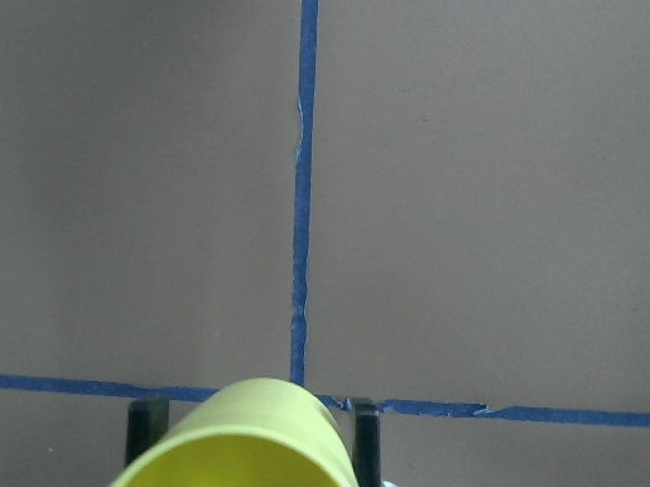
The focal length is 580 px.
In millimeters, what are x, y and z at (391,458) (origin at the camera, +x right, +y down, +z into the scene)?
(44, 144, 396)

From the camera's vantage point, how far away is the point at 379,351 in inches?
15.17

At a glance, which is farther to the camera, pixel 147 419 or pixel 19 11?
pixel 19 11

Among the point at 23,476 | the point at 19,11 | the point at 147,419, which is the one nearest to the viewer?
the point at 147,419

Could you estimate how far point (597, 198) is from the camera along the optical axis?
37.0 cm

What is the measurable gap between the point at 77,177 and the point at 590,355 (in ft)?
1.15

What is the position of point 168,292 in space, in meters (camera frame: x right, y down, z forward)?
(-0.103, 0.032, 0.381)

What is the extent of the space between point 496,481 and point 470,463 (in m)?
0.02

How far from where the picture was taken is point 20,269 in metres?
0.38

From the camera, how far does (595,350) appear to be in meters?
0.38

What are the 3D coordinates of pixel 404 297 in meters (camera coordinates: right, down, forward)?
(0.051, 0.035, 0.380)

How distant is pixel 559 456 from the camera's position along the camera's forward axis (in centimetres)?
39.4

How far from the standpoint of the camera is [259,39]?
0.36 metres

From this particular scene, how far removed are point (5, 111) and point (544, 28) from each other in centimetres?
34.1

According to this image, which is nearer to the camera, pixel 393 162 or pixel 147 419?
pixel 147 419

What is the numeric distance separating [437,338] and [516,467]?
103 mm

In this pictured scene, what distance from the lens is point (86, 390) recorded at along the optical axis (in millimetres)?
390

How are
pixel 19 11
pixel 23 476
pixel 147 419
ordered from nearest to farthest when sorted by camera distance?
pixel 147 419, pixel 19 11, pixel 23 476

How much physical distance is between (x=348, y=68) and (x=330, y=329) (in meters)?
0.17

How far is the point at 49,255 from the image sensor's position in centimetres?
37.8

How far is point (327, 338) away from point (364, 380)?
0.121 feet

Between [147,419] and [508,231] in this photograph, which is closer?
[147,419]

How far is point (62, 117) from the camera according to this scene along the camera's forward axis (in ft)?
1.20
